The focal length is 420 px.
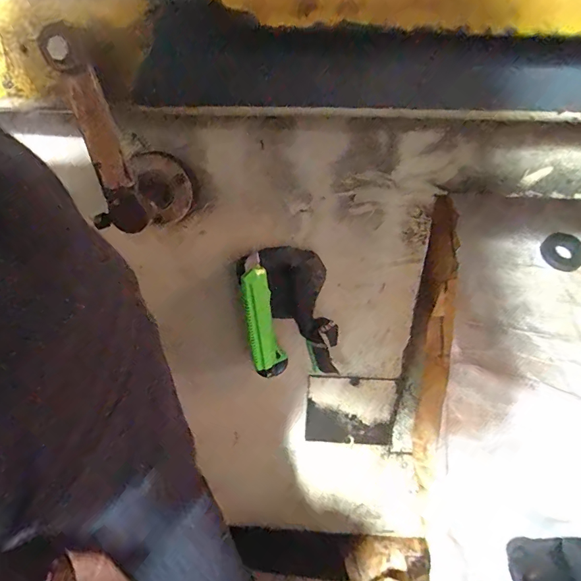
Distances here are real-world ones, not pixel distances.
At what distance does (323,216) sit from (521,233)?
19.66 inches

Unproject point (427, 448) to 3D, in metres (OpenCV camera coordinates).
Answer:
(0.172, 0.197, 0.535)

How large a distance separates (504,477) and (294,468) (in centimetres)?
30.9

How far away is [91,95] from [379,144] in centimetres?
26.2

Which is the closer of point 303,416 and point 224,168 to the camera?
point 224,168

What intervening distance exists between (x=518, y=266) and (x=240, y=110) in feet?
1.928

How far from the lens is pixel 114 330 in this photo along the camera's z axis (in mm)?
213

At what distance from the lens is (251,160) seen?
433 millimetres

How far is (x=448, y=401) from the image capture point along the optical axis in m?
0.582

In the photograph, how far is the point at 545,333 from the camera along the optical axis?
66.3 cm

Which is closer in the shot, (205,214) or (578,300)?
(205,214)

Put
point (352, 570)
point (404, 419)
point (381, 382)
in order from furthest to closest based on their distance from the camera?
point (352, 570) > point (404, 419) > point (381, 382)

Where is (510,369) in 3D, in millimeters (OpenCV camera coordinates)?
(298, 106, 579)

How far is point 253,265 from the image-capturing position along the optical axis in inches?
17.36

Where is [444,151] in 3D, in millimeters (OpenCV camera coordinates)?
(156, -141, 422)

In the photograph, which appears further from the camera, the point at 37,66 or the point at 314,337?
the point at 314,337

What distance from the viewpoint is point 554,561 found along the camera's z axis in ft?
2.140

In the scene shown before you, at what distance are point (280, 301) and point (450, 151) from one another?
0.236 m

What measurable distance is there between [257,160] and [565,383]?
0.517 m

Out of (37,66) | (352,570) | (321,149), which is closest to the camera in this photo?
(37,66)

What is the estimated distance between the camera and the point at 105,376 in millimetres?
207

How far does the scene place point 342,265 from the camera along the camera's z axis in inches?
18.98

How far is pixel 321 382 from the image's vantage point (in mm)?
553
